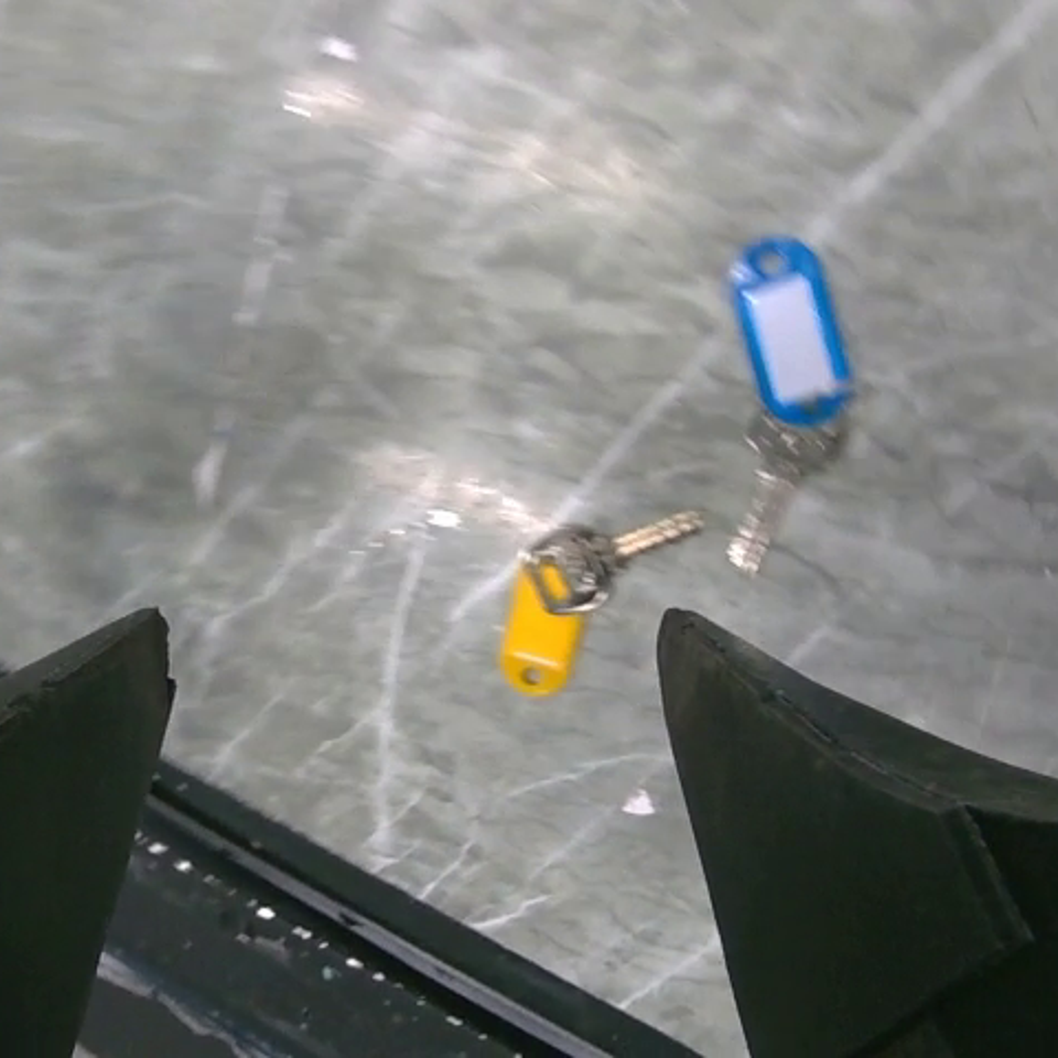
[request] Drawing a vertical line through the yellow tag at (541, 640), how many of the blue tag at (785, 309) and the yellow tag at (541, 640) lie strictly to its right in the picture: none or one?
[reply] One
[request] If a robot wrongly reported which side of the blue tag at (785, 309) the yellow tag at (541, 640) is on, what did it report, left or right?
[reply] Right
